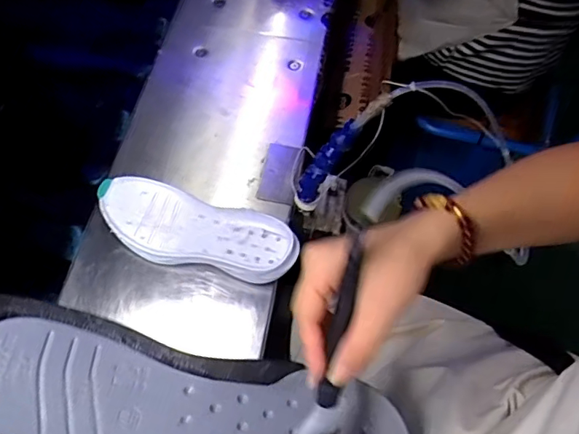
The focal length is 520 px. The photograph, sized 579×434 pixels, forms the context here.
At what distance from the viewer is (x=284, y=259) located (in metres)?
0.58

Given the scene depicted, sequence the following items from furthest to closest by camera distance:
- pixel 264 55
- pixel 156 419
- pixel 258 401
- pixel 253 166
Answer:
pixel 264 55
pixel 253 166
pixel 258 401
pixel 156 419

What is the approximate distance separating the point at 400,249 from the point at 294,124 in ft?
1.35

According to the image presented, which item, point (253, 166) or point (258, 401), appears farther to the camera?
point (253, 166)

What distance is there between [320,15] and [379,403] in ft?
1.91

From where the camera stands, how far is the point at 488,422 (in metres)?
0.38

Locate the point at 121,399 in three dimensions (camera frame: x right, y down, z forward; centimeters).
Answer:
(-11.2, 12.2, 34.8)

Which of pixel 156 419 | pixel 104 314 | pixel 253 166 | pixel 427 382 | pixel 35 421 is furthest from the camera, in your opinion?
pixel 253 166

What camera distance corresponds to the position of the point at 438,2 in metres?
0.71

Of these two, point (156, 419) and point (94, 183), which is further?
point (94, 183)

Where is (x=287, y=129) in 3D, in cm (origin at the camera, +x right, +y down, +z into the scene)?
(-0.3, -11.8, 69.9)

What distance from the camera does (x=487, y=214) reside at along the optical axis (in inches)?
13.99

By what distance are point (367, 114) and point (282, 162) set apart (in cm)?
17.4

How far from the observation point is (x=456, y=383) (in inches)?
16.81

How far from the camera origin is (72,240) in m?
0.66

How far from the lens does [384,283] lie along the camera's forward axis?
31.5 centimetres

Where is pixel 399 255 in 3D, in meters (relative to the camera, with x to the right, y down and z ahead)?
(0.068, 0.024, 0.322)

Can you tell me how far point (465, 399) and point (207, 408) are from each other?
0.665 feet

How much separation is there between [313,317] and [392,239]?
69 millimetres

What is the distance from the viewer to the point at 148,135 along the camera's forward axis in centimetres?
67.1

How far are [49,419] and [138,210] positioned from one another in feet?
1.06

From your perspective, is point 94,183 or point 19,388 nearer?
point 19,388

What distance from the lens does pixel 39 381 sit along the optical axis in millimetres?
330
